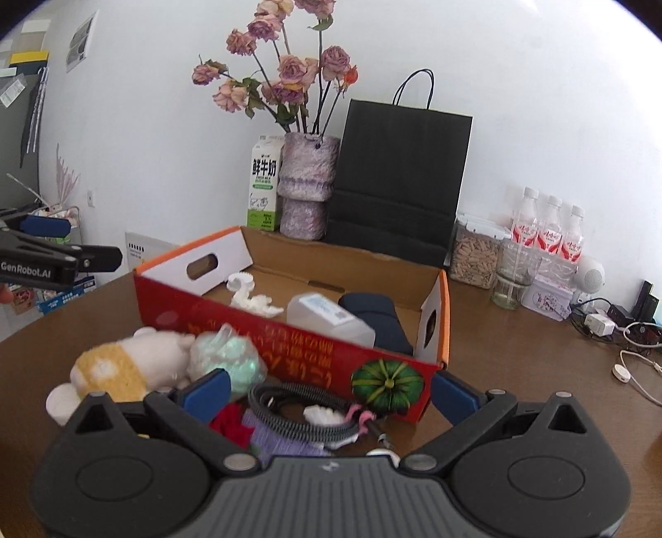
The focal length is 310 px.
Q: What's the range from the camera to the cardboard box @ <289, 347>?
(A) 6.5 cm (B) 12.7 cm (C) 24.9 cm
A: (C)
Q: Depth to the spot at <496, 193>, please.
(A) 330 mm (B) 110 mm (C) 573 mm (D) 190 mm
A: (C)
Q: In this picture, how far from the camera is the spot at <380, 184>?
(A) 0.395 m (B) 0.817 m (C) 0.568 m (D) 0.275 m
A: (C)
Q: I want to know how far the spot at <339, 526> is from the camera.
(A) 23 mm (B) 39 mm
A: (B)
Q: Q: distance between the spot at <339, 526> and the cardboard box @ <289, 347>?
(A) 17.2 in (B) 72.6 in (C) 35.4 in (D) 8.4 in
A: (D)
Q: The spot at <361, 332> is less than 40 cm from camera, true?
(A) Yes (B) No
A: (A)
